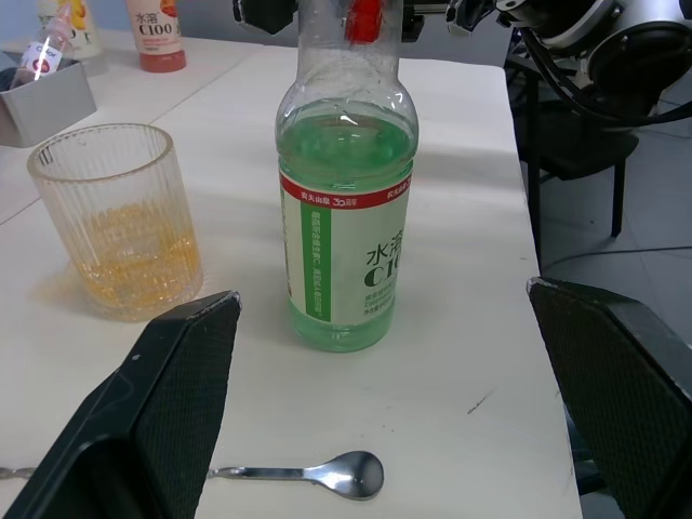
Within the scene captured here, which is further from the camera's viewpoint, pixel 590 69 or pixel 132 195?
pixel 590 69

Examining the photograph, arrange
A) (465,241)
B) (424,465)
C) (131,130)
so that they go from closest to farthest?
1. (424,465)
2. (131,130)
3. (465,241)

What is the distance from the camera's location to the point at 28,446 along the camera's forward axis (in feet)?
0.625

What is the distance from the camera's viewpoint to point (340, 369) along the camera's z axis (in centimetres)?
22.5

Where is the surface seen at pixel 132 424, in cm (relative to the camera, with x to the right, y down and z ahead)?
(-2.8, 2.2, 5.6)

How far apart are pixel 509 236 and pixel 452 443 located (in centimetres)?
17.8

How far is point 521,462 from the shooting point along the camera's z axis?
0.189 m

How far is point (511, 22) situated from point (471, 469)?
286mm

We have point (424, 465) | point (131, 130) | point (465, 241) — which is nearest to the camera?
point (424, 465)

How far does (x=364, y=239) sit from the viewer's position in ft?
0.602

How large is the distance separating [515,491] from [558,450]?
0.031 m

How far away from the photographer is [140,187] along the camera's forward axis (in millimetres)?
202

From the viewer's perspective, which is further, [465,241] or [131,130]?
[465,241]

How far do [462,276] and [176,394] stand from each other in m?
0.242

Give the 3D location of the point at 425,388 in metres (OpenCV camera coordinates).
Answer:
(0.041, 0.067, 0.217)

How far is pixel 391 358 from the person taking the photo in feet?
0.758

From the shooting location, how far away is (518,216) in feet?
1.111

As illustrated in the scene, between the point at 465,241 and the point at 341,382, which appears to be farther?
the point at 465,241

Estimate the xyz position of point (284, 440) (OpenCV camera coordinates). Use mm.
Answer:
(-28, 84, 195)

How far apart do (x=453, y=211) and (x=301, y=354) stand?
18.2 cm

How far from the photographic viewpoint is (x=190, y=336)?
0.072m

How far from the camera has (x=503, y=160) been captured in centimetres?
41.3

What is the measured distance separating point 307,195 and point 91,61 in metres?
0.528
